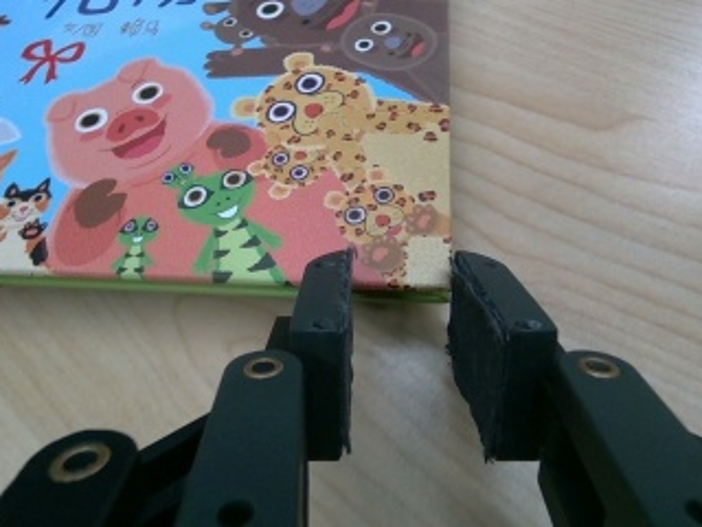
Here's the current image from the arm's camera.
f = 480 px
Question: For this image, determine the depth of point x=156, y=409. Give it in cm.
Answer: That's 11.7 cm.

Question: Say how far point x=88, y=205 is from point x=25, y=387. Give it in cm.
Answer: It's about 5.3 cm.

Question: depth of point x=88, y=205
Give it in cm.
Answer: Around 11.1 cm.

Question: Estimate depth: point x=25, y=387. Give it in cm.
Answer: Close to 12.4 cm.

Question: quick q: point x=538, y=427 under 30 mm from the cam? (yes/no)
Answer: no

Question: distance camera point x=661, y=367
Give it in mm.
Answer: Point x=661, y=367 sits about 108 mm away.

